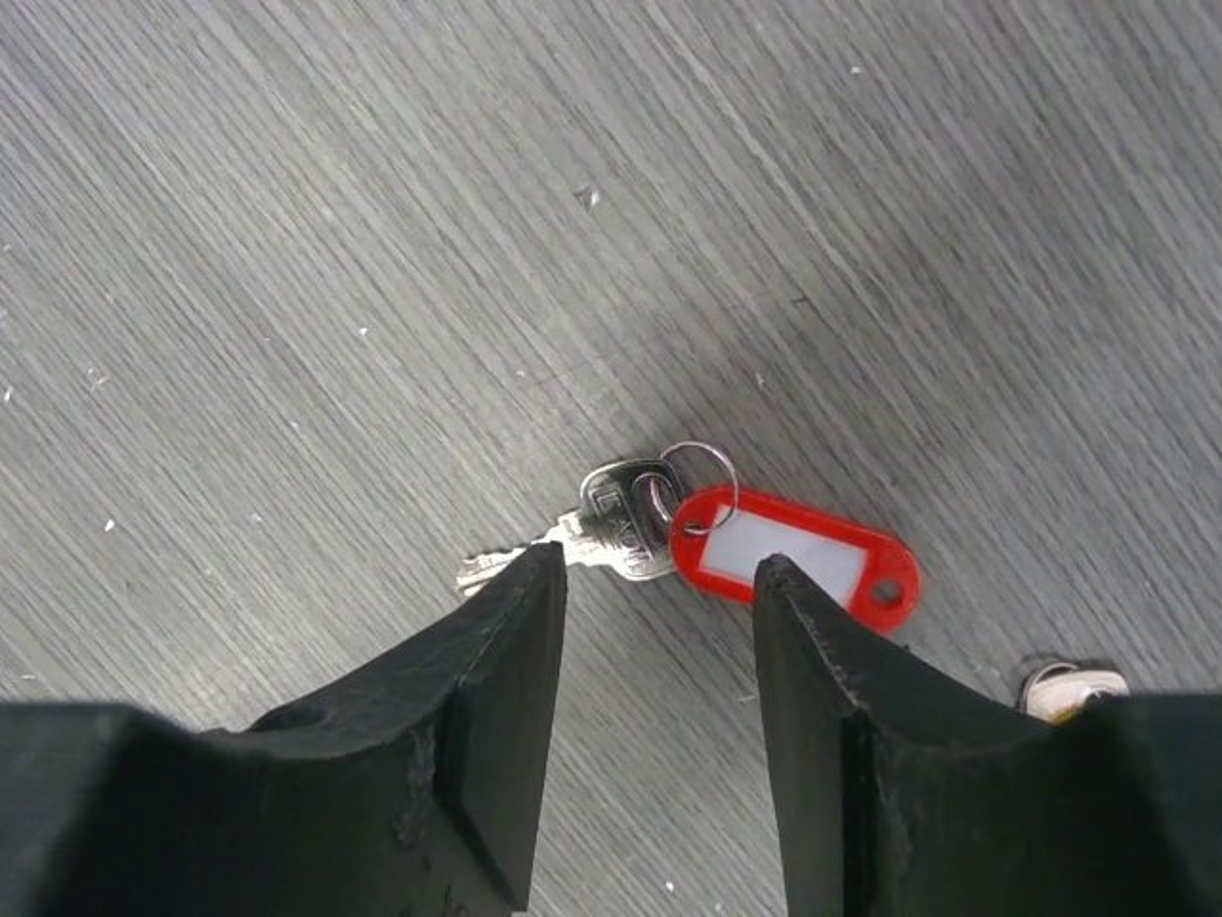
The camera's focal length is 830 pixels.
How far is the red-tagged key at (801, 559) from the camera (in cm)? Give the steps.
True size: about 4.9 cm
Opposite edges: (671, 527), (919, 589)
Apparent size = sqrt((919 - 671)^2 + (589 - 527)^2) = 256 px
Distance from the camera = focal length * true size / apparent size = 830 * 4.9 / 256 = 15.9 cm
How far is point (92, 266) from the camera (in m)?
0.167
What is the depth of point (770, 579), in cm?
12.8
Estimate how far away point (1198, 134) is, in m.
0.133
